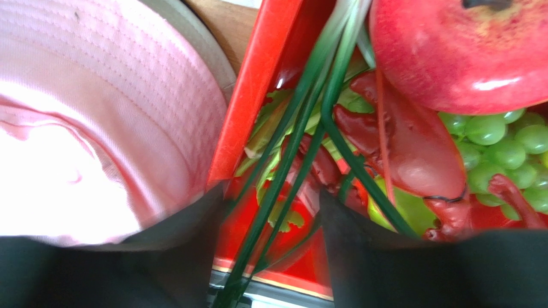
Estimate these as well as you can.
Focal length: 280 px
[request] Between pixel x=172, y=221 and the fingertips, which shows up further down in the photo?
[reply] Pixel x=172, y=221.
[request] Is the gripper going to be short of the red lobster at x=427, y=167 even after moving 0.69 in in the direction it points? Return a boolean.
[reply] False
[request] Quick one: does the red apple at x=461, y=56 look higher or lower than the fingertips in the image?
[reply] Higher.
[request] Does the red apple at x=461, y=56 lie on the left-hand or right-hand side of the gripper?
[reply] Right.
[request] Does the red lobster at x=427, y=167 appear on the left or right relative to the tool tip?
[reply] Right.
